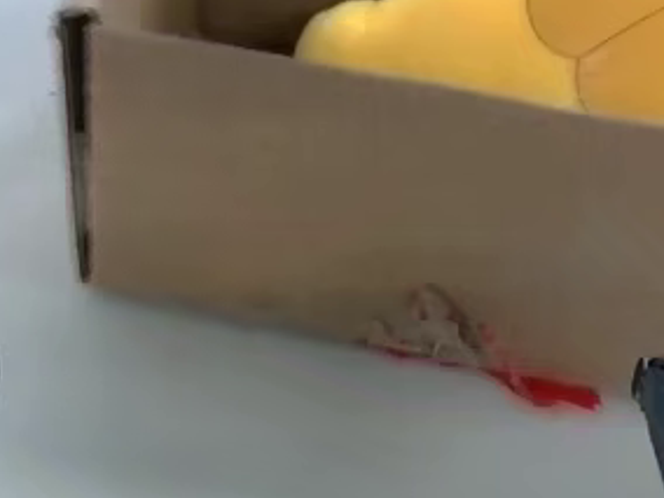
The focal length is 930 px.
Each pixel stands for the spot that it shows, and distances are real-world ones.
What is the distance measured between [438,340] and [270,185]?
48 millimetres

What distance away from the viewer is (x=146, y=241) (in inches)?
6.70

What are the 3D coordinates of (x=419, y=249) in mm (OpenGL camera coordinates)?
(15, 0, -162)

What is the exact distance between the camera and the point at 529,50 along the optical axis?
184mm

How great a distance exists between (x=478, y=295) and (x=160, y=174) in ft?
0.200

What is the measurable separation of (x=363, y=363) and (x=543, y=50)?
69 millimetres

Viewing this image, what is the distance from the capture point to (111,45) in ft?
0.460

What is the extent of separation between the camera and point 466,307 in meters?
0.172

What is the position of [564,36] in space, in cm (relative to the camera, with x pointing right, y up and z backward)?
(4.4, 4.0, -18.3)

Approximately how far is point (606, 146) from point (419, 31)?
0.202ft

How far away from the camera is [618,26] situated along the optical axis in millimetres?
180

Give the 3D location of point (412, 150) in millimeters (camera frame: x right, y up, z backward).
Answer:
(12, 15, -147)

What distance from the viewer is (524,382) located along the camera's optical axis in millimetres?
180

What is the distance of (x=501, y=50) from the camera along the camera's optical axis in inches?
7.30

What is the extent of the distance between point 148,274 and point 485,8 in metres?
0.084

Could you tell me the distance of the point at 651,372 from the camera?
104mm

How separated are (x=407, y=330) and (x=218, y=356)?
0.037 m

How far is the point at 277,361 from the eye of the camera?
0.572 feet
